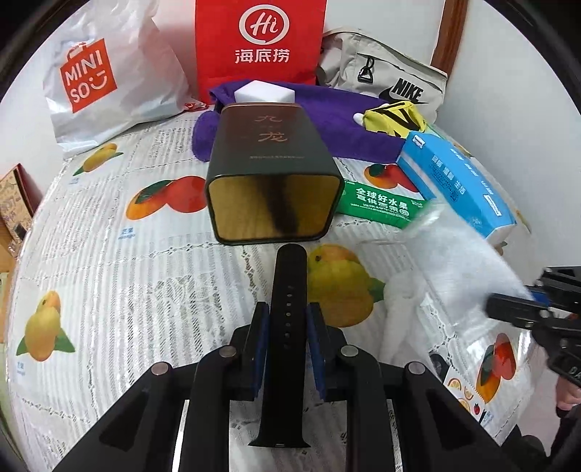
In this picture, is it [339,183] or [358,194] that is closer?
[339,183]

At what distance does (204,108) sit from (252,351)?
0.384 meters

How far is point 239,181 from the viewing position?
0.113 metres

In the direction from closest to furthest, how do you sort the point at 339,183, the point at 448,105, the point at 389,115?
1. the point at 339,183
2. the point at 389,115
3. the point at 448,105

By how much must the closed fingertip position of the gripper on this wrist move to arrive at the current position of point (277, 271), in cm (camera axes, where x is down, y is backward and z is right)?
(-2.2, -0.9, -0.6)

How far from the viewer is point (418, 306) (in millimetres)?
142

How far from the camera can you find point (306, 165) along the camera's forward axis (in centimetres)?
11.9

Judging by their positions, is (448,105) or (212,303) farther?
(448,105)

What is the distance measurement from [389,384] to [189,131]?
0.335 meters

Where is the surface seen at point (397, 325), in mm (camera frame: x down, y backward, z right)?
(48, -128, 72)

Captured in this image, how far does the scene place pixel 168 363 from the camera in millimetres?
67

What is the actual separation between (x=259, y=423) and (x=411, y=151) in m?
0.304

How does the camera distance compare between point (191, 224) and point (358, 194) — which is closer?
point (191, 224)

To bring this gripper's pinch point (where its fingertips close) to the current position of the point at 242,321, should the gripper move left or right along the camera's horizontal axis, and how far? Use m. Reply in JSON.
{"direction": "left", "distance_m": 0.026}

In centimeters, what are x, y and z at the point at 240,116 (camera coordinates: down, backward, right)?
(-10.8, -15.1, -3.7)

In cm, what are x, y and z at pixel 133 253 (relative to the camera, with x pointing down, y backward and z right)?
(0.1, -14.3, -11.9)

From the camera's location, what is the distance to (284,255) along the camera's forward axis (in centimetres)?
14.7

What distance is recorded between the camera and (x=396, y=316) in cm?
12.8

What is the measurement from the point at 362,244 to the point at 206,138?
0.182 metres

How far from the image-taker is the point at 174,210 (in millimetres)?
171

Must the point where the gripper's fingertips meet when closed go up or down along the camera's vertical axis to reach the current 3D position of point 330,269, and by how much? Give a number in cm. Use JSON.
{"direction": "up", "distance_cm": 2.2}

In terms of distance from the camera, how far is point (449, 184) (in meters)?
0.179

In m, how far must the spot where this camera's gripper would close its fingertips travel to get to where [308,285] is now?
0.025

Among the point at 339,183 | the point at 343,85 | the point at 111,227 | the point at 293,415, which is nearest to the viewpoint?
the point at 293,415

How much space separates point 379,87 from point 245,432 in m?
0.544

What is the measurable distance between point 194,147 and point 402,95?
1.450 ft

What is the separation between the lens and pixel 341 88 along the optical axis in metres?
0.361
